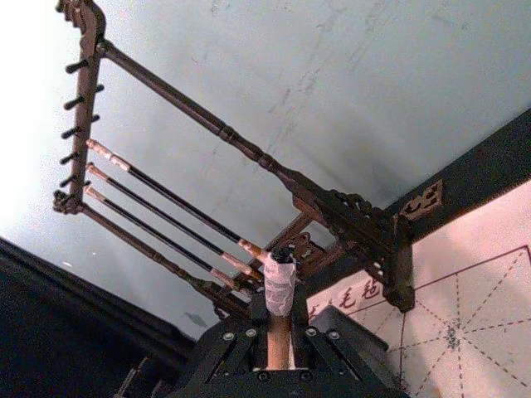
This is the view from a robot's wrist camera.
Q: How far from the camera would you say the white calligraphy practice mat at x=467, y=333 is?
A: 8.0 inches.
